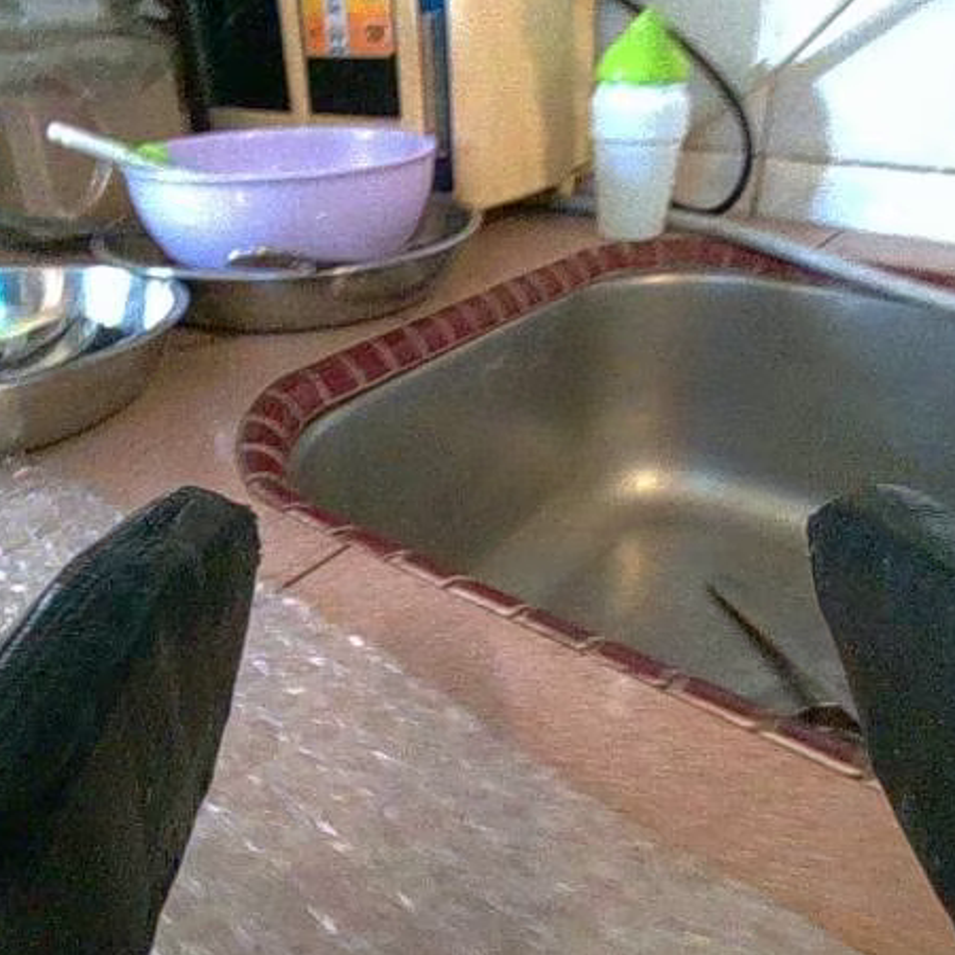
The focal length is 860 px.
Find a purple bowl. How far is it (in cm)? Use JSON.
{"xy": [330, 194], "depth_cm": 34.0}
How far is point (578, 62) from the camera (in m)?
0.508
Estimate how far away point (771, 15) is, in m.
0.474
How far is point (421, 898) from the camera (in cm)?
12.7
